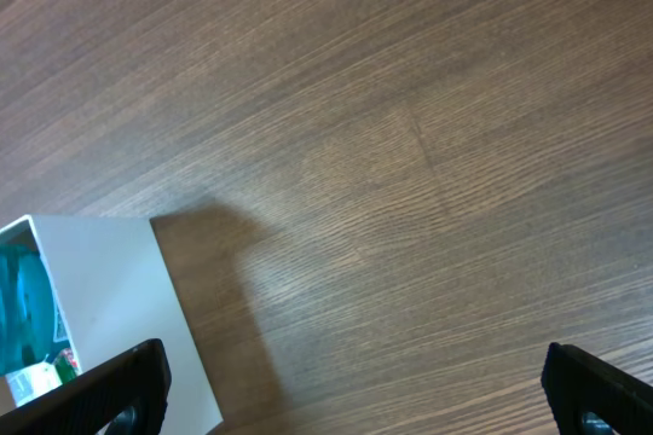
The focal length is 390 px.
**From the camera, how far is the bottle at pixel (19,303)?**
0.23 m

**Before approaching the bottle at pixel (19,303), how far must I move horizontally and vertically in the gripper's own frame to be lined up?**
left by 0.21 m; down by 0.07 m

